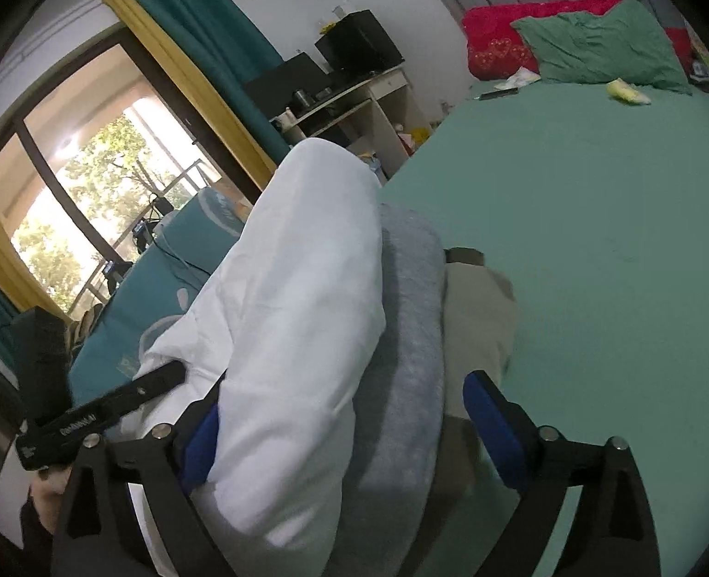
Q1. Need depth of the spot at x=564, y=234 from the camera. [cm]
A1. 23.5 centimetres, roughly.

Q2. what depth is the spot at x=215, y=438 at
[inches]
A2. 3.0 inches or so.

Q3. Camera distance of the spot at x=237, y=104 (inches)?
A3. Estimated at 42.8 inches.

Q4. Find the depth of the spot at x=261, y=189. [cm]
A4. Roughly 135.6 centimetres from the viewpoint.

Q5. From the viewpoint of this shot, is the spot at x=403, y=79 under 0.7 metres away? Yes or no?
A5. no

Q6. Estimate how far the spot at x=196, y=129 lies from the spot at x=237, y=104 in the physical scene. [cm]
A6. I'd say 28.2 centimetres.

